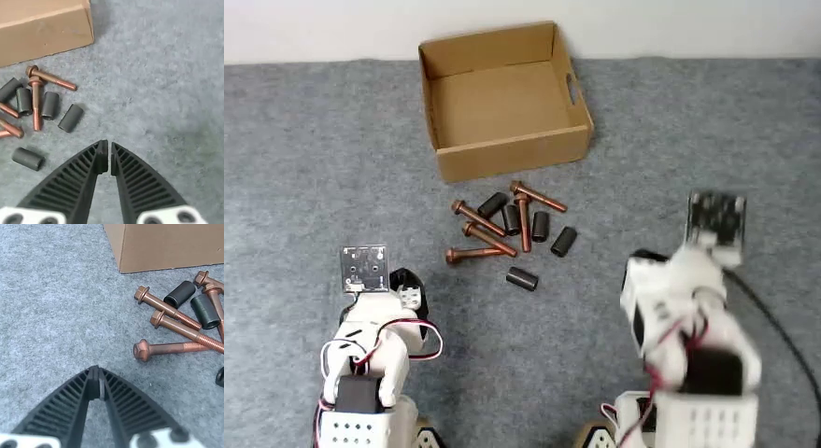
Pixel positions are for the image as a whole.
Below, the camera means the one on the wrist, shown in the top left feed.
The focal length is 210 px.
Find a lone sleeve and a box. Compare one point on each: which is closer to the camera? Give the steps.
Lone sleeve: at (29, 158), depth ≈ 24.4 cm
Box: at (30, 37), depth ≈ 27.9 cm
Compare the depths: 24.4 < 27.9
Closer to the camera: lone sleeve
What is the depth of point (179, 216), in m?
0.075
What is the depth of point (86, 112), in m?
0.280
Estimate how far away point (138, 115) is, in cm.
27.4
